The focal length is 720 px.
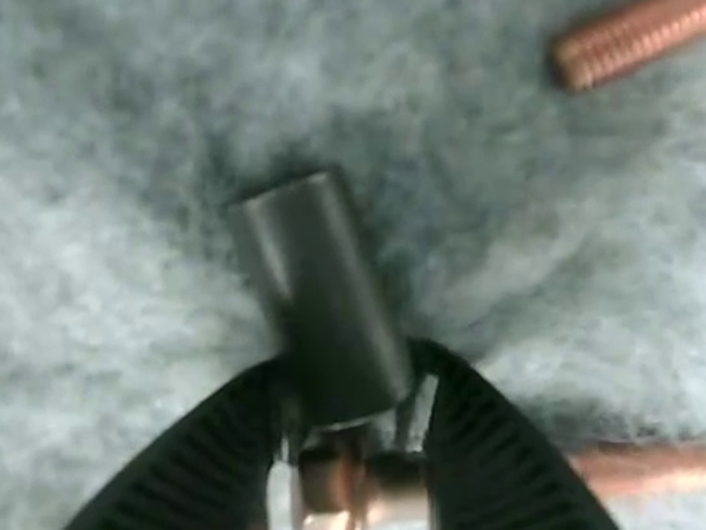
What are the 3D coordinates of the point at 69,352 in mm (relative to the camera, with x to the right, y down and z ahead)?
(-45, 14, 120)

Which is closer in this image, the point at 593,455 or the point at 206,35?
the point at 206,35

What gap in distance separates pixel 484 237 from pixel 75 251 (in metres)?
0.064

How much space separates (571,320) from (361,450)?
1.61 inches

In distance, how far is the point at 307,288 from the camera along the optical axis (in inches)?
4.15

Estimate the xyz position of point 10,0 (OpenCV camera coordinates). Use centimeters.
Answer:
(-4.7, -3.6, 10.0)

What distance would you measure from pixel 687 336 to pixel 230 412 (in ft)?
0.252

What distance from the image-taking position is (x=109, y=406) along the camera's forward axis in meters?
0.124

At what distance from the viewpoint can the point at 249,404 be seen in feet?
0.354

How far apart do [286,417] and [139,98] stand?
0.173ft

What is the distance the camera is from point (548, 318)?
0.395ft

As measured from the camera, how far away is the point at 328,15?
103 mm

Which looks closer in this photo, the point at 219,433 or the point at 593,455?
the point at 219,433

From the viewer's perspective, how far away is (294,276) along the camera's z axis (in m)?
0.105

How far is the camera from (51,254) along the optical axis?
114mm

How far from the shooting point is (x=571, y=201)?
0.114 metres

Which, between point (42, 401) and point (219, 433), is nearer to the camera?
point (219, 433)
